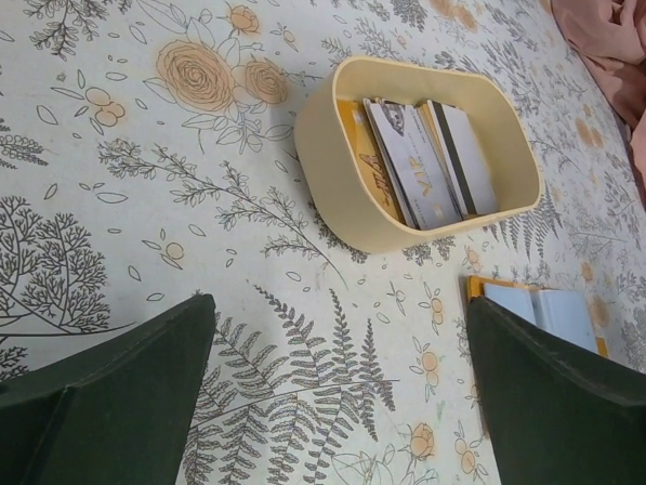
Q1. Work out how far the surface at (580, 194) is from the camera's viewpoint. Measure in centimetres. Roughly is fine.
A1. 48 cm

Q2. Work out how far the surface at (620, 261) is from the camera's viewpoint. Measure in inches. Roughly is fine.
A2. 19 in

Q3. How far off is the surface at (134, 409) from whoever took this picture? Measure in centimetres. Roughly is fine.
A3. 10 cm

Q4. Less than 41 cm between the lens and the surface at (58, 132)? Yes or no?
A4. yes

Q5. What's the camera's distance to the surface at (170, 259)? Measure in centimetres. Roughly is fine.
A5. 20 cm

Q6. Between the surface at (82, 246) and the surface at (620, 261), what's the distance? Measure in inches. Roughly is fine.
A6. 21 in

